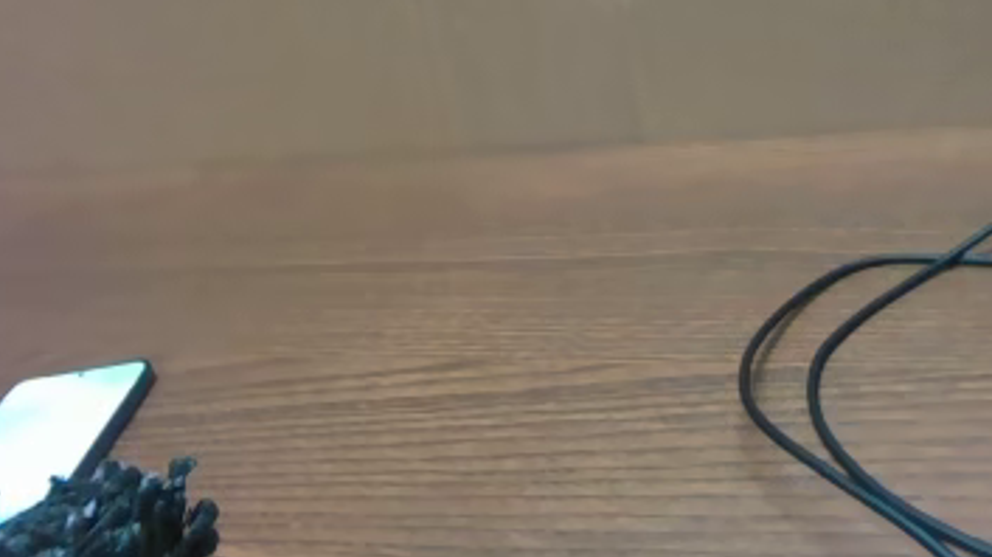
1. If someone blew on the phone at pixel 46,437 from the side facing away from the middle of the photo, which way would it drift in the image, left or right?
right
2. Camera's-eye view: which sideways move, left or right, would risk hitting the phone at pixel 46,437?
left
